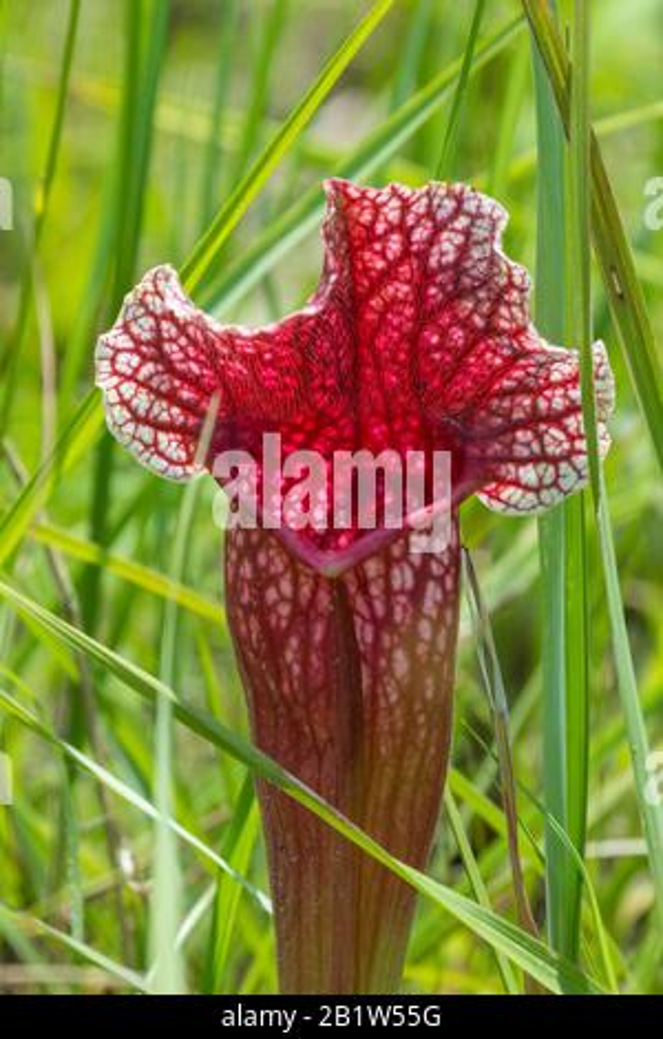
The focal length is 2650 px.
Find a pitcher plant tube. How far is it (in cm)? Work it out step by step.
Position in the image: (356, 584)
Opposite edges: (330, 989), (376, 193)
Size in the image = sqrt((376 - 330)**2 + (989 - 193)**2) = 797 px
Actual size ~ 13.0 cm
Depth = focal length * actual size / size in the image = 2650 * 13.0 / 797 = 43.2 cm
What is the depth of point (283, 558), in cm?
42.9
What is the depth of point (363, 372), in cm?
44.0
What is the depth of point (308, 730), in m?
0.430
